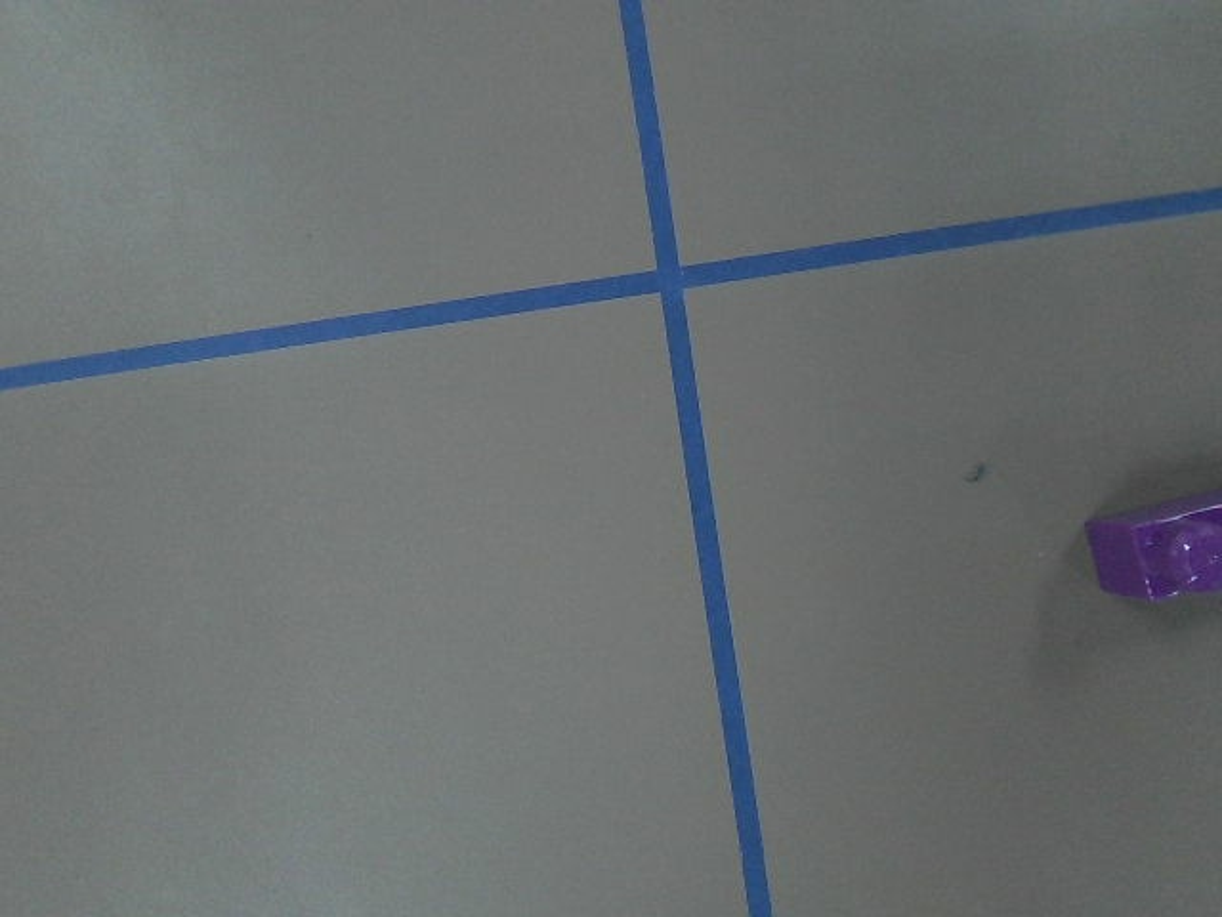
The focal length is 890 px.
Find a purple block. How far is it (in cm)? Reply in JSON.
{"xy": [1156, 553], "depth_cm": 34.0}
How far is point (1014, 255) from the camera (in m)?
0.388
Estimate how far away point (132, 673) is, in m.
0.402
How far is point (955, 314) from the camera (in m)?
0.389
